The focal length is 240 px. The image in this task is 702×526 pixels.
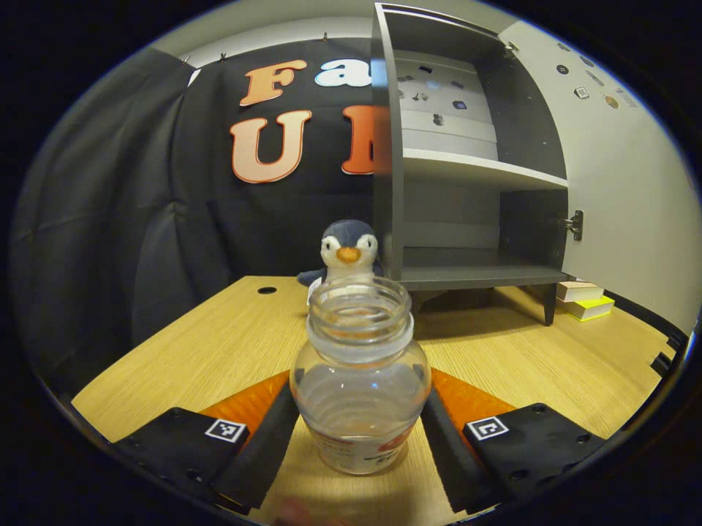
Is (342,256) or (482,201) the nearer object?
(342,256)

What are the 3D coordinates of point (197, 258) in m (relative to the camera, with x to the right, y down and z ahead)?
(-0.593, -0.023, 0.765)

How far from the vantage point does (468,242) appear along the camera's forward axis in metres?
0.553

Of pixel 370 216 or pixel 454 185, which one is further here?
pixel 370 216

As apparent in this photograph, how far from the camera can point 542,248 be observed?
1.231 ft

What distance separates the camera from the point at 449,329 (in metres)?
0.401

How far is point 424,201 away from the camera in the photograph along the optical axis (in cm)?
52.9

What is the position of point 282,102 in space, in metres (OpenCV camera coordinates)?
(-0.257, -0.677, 0.646)

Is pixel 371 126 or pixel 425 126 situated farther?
pixel 371 126

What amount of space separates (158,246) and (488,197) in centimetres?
106.1

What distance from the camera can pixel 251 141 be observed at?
684mm

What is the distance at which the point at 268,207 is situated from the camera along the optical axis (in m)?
0.739

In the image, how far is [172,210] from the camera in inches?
26.13

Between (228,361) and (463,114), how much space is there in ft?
2.918

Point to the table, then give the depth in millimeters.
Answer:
(195, 358), 298 millimeters

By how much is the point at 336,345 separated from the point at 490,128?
2.546ft

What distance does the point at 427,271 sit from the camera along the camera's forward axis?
35.4 cm

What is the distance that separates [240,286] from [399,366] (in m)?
0.691

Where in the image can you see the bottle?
[361,380]
